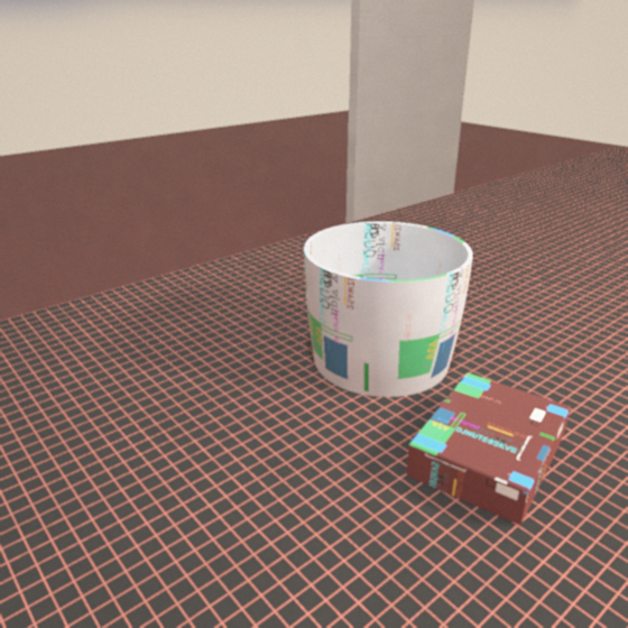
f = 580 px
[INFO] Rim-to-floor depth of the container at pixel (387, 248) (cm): 9.1
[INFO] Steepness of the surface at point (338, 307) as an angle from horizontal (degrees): 88
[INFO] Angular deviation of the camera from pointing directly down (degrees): 63
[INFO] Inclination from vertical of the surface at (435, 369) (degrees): 8
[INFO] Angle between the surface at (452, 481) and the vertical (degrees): 0
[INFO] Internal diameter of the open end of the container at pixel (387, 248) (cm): 11.8
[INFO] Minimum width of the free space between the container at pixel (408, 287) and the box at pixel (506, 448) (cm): 2.4
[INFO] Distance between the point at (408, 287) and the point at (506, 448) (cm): 11.5
